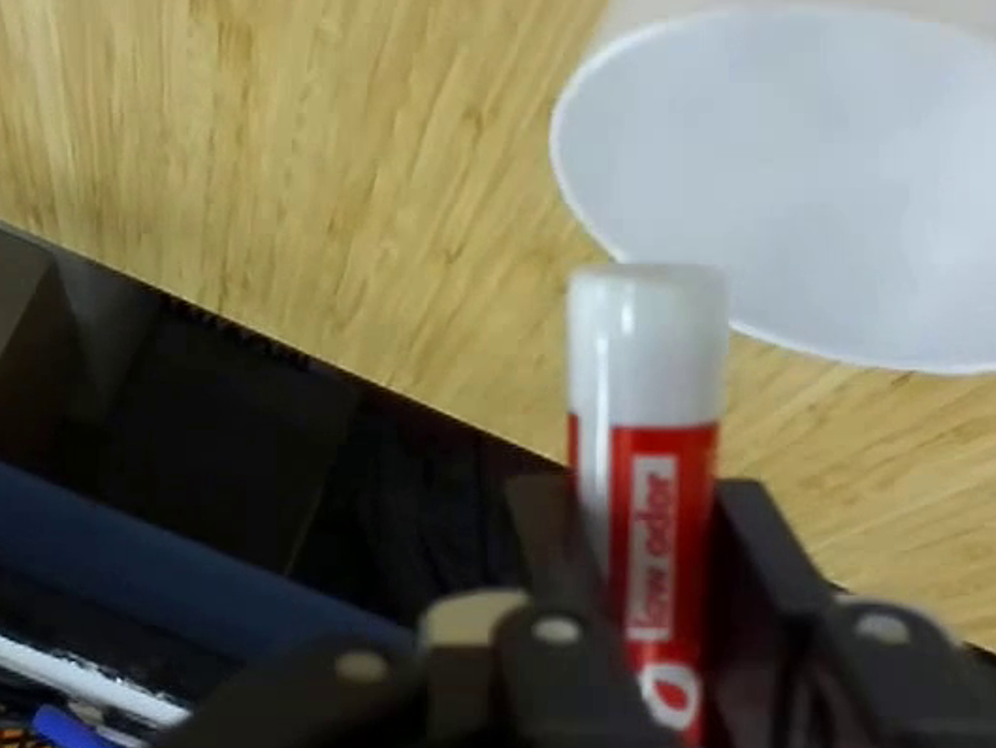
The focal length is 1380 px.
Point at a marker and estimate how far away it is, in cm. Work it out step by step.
Position in the image: (644, 311)
Edge pixels: (580, 505), (712, 505)
Apparent span = 712 − 580 = 132 px
Real span ≈ 1.5 cm
Depth = focal length × real span / apparent span = 1380 × 1.5 / 132 = 15.7 cm
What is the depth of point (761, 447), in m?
0.441
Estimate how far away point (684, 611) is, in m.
0.157
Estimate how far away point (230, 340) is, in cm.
111.1
